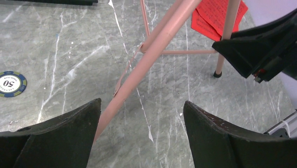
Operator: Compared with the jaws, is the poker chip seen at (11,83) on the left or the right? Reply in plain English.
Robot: Looks like left.
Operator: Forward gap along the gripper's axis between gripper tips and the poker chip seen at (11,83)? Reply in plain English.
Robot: Around 5.8 centimeters forward.
